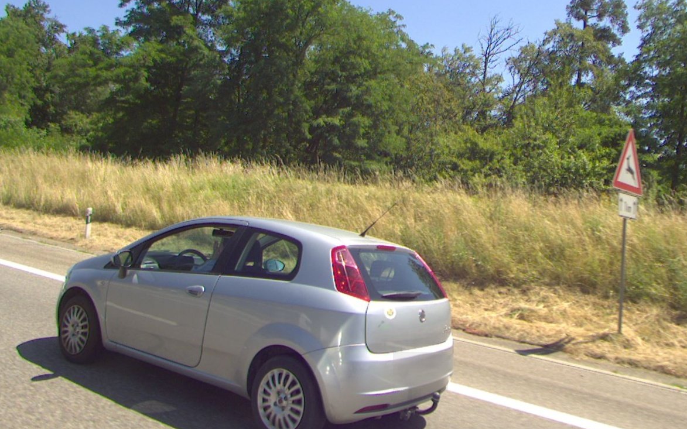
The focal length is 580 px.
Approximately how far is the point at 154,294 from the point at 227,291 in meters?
0.91

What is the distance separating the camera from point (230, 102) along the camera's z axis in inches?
1336

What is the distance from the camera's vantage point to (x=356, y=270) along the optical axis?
13.0 ft

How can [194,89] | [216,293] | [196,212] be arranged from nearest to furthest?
[216,293] < [196,212] < [194,89]

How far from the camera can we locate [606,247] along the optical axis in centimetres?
1108

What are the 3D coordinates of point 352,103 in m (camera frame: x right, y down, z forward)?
(0.68, -6.56, 36.19)

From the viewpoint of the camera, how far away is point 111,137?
3902 cm

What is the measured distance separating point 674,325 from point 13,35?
229 feet

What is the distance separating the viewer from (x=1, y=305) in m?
7.89

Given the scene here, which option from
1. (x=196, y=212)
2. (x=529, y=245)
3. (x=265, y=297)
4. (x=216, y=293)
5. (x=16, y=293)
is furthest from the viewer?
(x=196, y=212)

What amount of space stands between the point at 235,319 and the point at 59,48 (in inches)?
3361

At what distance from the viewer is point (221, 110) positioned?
112ft

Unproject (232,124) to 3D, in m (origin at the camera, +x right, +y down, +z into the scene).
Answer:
(-5.74, -4.55, 31.84)

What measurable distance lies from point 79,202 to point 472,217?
15.3 m

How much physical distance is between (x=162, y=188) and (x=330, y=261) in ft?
58.1

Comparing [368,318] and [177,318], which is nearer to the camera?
[368,318]

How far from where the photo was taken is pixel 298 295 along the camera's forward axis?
422cm

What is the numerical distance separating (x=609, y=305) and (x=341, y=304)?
820 cm

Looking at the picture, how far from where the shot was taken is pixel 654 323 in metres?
9.17

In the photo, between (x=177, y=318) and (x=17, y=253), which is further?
(x=17, y=253)

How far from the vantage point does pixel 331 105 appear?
34.1m

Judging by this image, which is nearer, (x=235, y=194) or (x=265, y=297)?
(x=265, y=297)

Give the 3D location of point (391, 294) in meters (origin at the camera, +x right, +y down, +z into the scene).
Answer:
(0.39, 0.62, 4.58)
